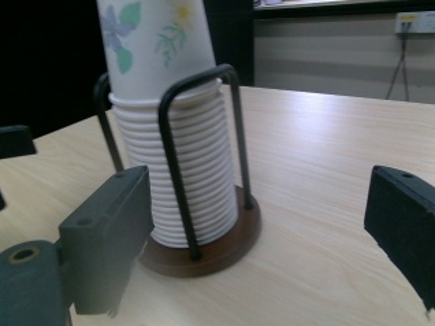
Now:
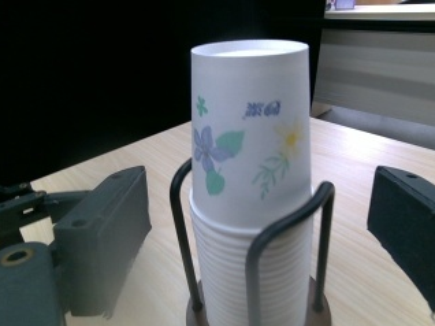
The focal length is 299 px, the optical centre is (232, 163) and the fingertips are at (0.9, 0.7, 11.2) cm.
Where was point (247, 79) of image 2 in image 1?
out of view
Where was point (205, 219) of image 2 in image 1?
[122, 101]
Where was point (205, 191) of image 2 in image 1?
[119, 73]
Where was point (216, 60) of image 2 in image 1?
out of view
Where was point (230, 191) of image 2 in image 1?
[138, 63]
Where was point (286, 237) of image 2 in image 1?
[194, 108]
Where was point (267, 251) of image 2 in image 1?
[174, 111]
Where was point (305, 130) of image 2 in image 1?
[196, 9]
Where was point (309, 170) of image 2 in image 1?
[209, 50]
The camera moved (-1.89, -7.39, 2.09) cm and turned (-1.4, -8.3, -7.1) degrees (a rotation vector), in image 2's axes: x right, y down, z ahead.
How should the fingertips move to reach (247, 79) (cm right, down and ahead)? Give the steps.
Match in image 1: out of view, so can't triangulate
Estimated depth ≈ 11.7 cm
Right of the camera = (x - centre x) * depth / focal length = (247 - 232) * 11.7 / 299 = 0.6 cm
Down from the camera = (y - centre y) * depth / focal length = (79 - 163) * 11.7 / 299 = -3.3 cm
Offset = (right, down, depth) - fingertips = (0.6, -3.3, 11.7) - (0.9, 0.7, 11.2) = (-0.3, -4.0, 0.5) cm
Between the fingers? no
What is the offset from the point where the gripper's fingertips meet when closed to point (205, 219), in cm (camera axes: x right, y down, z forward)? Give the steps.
Match in image 1: (122, 101)
Lens distortion: small
Corrected for the turn = (122, 101) rotated by (1.4, 8.3, 7.1) degrees = (177, 86)
Parallax in y = 86 - 219 = -133 px
Pixels from centre = 86 - 163 = -77 px
Depth = (focal length * move down - pixels from centre * move ahead) / parallax = (299 * (-7.39) - (-77) * 2.09) / (-133) = (-2209.61 - (-160.93)) / (-133) = -2048.68 / (-133) = 15.4 cm
Right of the camera = (x - centre x) * depth / focal length = (205 - 232) * 15.4 / 299 = -1.4 cm
Down from the camera = (y - centre y) * depth / focal length = (219 - 163) * 15.4 / 299 = 2.9 cm
Offset = (right, down, depth) - fingertips = (-1.4, 2.9, 15.4) - (0.9, 0.7, 11.2) = (-2.3, 2.2, 4.2) cm
Between the fingers? no
